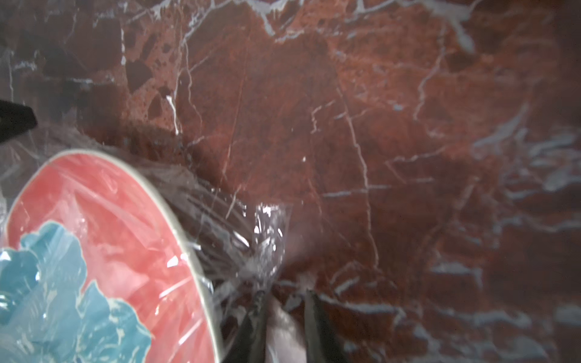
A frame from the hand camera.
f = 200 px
how far to the plastic wrap at (106, 290) from the fingertips
Roughly is fine.
Answer:
0.13m
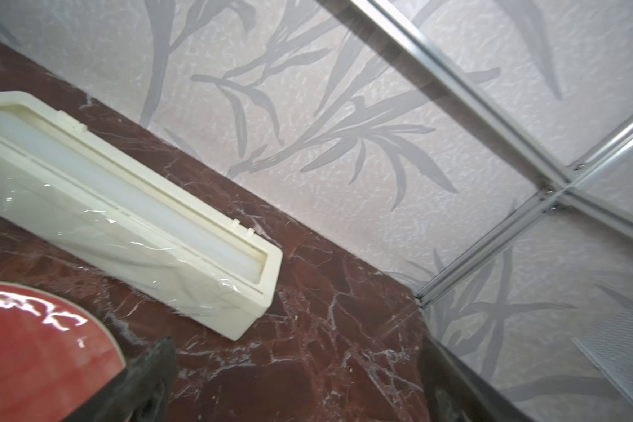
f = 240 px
how far to the plate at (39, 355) from the fingertips
Roughly is fine.
Answer:
0.22m
